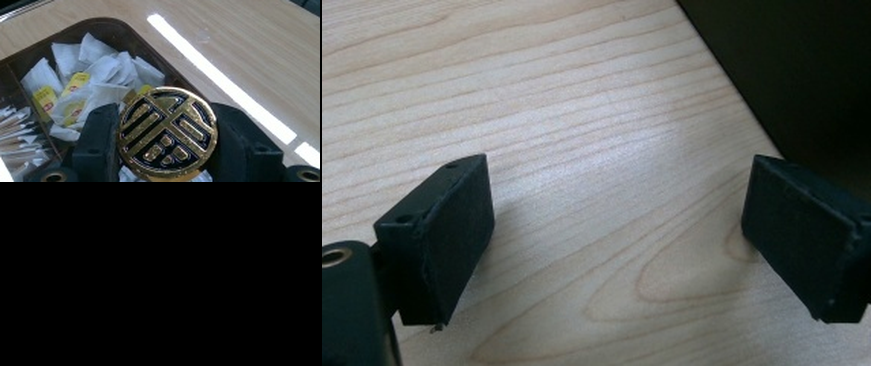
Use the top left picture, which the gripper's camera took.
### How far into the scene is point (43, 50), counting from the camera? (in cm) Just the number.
30.6

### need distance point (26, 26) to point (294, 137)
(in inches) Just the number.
14.7

